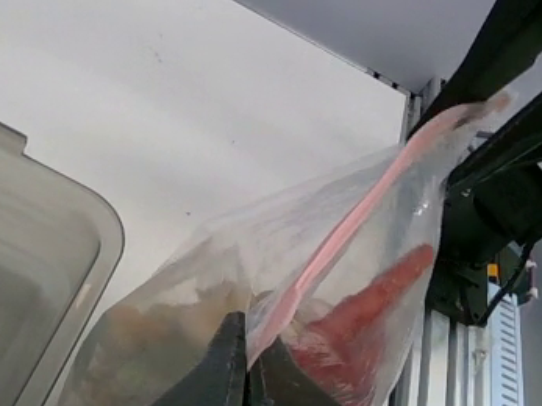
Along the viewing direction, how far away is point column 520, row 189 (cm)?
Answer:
about 57.9 centimeters
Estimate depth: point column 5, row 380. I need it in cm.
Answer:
about 39.8 centimeters
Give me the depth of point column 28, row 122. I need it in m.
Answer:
about 0.540 meters
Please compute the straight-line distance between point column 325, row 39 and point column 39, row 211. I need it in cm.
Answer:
about 57.4 centimeters
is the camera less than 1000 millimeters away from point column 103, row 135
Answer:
yes
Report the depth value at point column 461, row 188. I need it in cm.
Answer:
about 25.1 centimeters
